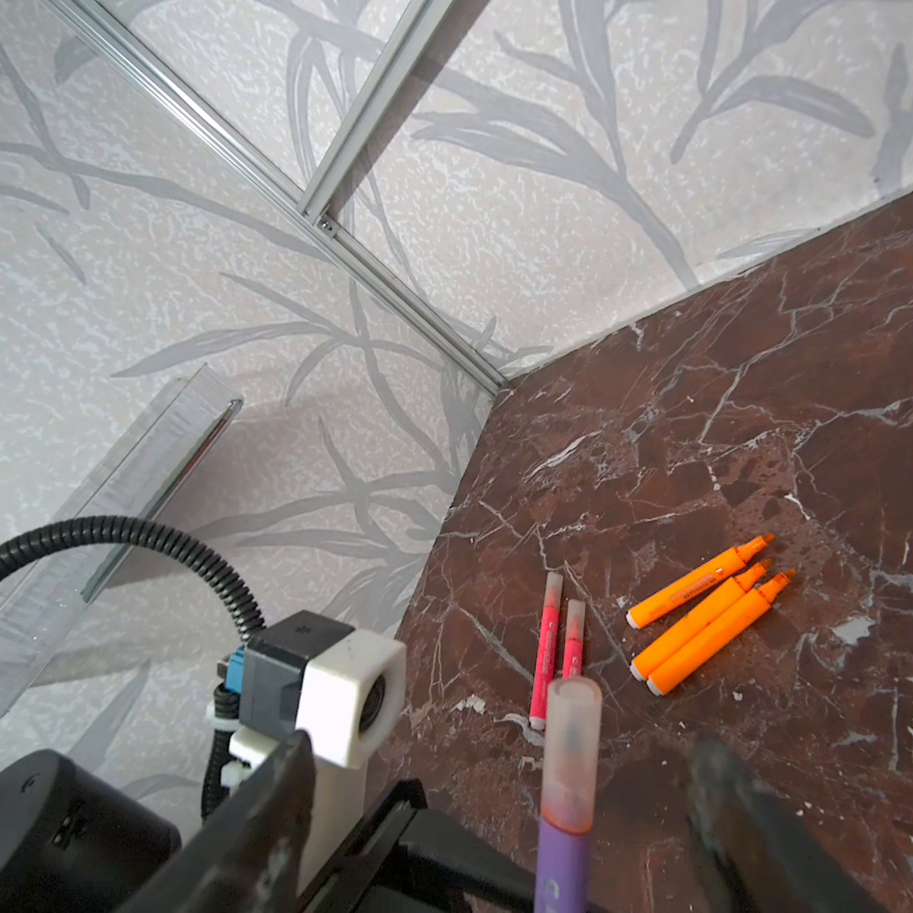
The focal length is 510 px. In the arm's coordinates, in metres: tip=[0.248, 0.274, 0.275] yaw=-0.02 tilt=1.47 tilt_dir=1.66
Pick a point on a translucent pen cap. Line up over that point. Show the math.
Translucent pen cap: at (570, 752)
Where the gripper would land: below the picture
Error right in the picture: about -0.020 m
Error up in the picture: about 0.025 m
Picture right, in the arm's axes = (cos(yaw), sin(yaw)) = (cos(-0.02), sin(-0.02)) = (1.000, -0.020)
Picture up, in the arm's axes = (-sin(yaw), cos(yaw)) = (0.020, 1.000)
Move = error right * picture right + error up * picture up = -0.020 * (1.000, -0.020) + 0.025 * (0.020, 1.000) = (-0.019, 0.025) m
New position = tip + move = (0.248, 0.274) + (-0.019, 0.025) = (0.229, 0.299) m
Length of the move = sqrt((-0.019)^2 + 0.025^2) = 0.031 m
Lined up to begin with (within 0.02 m)? 0.031 >= 0.02, so no
